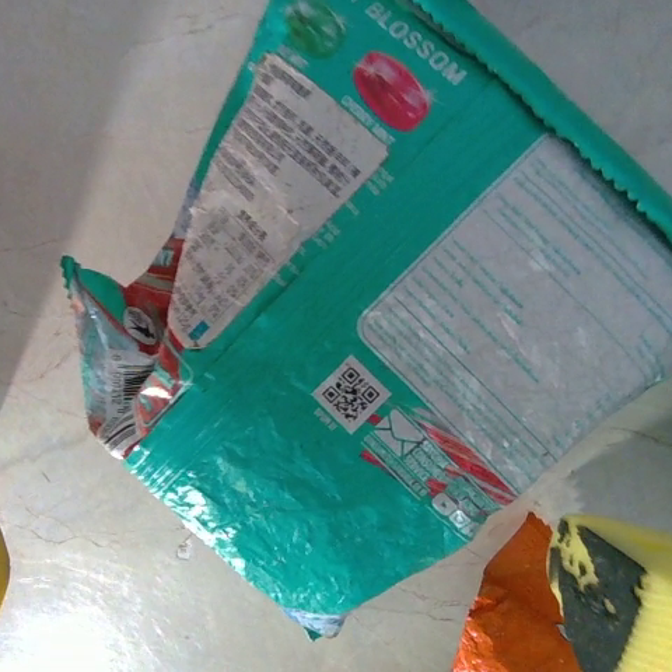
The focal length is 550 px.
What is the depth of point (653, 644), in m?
0.069
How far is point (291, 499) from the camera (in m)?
0.120
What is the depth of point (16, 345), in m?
0.204
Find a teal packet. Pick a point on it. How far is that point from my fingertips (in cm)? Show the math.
Where the fingertips would meet: at (276, 545), depth ≈ 9.3 cm
Teal packet: at (413, 349), depth ≈ 11.1 cm
Forward = object depth - fingertip depth = 11.1 - 9.3 = 1.8 cm
Right of the fingertips ≈ 2.8 cm
Down from the fingertips ≈ -3.3 cm
Straight-line distance = √(forward² + right² + down²) = √(1.8² + 2.8² + (-3.3)²) = 4.7 cm
